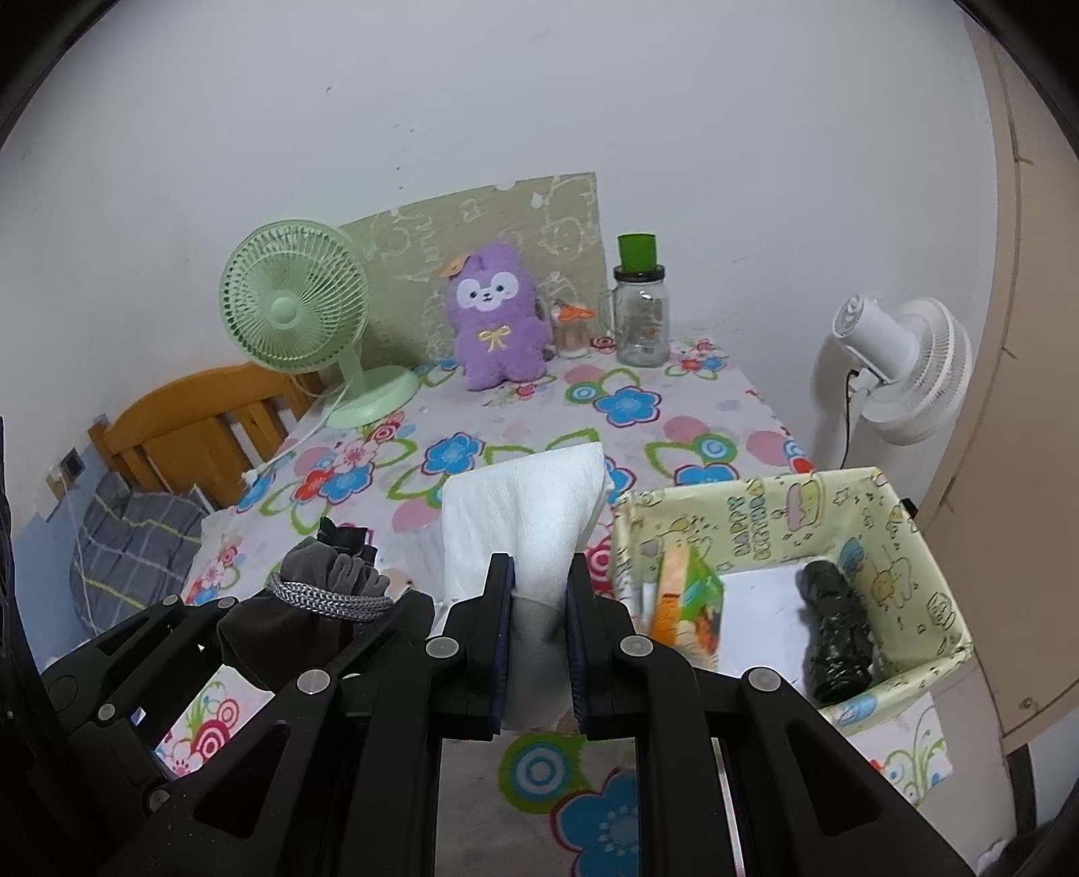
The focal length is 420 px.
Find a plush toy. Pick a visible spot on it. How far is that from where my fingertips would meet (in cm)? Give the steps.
Where the fingertips would meet: pixel (539, 577), depth ≈ 12.9 cm
Plush toy: pixel (500, 342), depth ≈ 56.0 cm
Forward = object depth - fingertip depth = 56.0 - 12.9 = 43.1 cm
Right of the fingertips ≈ -5.1 cm
Down from the fingertips ≈ -20.4 cm
Distance = √(forward² + right² + down²) = √(43.1² + (-5.1)² + (-20.4)²) = 48.0 cm
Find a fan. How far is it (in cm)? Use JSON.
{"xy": [294, 285], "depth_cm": 40.8}
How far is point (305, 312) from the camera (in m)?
0.43
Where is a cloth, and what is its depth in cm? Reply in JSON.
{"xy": [533, 510], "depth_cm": 12.4}
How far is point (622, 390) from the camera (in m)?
0.53
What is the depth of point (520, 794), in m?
0.20
